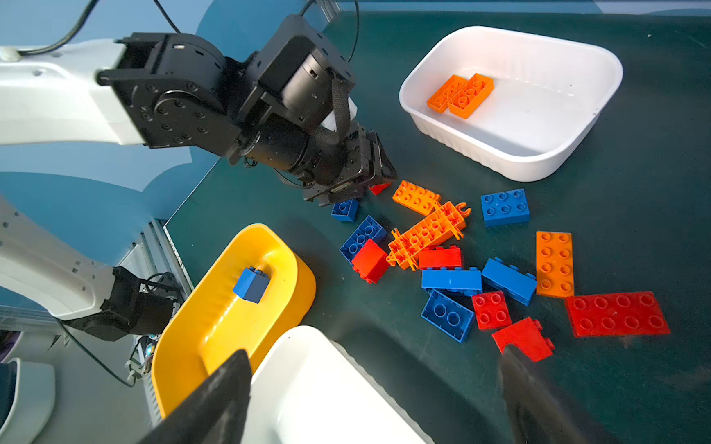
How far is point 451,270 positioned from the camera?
1.029 ft

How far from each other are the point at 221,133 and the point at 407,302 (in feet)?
0.868

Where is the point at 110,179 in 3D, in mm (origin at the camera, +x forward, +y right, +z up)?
(650, -555, 94)

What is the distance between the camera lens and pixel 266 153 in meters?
0.262

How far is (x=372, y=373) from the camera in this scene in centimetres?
33.2

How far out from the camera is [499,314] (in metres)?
0.276

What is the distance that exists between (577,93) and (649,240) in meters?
0.190

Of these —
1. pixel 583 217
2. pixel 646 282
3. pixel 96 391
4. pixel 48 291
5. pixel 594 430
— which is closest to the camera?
pixel 594 430

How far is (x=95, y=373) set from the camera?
1.911 feet

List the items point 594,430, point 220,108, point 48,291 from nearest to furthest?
point 594,430 → point 220,108 → point 48,291

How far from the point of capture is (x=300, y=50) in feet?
0.695

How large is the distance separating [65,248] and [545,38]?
663mm

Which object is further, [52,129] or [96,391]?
[96,391]

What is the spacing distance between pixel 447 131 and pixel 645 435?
31.6cm

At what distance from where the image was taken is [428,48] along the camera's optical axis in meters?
0.515

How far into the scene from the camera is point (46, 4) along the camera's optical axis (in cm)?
47.6

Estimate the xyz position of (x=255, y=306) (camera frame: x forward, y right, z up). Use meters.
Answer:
(0.454, -0.157, -0.124)

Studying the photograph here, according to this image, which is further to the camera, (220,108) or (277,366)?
(277,366)

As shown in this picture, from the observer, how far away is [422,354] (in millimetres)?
314

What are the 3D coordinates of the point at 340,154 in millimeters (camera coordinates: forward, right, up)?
(305, -16, 72)

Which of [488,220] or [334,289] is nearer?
[488,220]

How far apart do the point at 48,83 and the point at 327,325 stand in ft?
1.120

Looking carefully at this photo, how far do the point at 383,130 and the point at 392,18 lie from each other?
1.075 ft
